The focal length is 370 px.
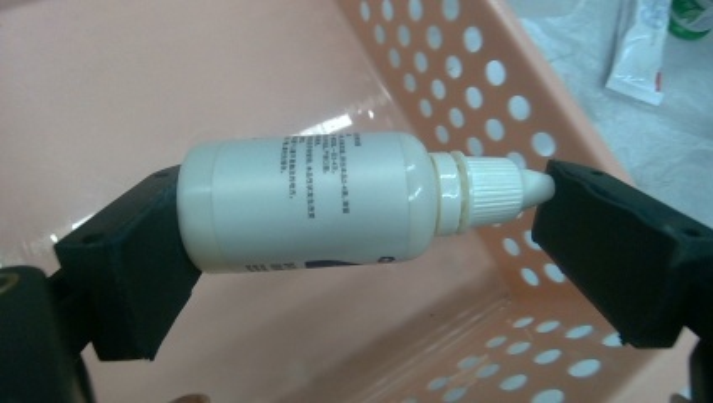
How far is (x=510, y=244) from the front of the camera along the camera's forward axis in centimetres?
16.1

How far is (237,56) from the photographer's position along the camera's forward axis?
0.622 feet

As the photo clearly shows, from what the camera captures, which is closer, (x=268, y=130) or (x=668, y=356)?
(x=668, y=356)

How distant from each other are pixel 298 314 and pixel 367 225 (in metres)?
0.107

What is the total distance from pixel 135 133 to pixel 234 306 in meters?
0.094

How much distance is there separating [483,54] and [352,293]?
0.112 metres

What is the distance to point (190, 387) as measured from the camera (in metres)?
0.147

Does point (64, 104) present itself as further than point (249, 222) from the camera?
Yes

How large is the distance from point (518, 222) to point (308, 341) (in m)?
0.103

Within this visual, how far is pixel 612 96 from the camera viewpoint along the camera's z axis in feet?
0.719

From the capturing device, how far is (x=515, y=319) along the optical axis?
0.158 metres

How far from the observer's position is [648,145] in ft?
0.701

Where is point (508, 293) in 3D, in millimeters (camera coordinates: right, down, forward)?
(73, 44, 175)

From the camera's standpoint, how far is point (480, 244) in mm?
180

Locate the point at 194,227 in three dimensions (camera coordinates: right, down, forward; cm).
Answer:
(-3.0, 0.5, 6.8)

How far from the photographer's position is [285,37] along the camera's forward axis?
197 mm

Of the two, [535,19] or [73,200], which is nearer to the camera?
[73,200]

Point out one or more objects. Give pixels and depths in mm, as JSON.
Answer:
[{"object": "white dropper bottle", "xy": [337, 202], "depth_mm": 68}]
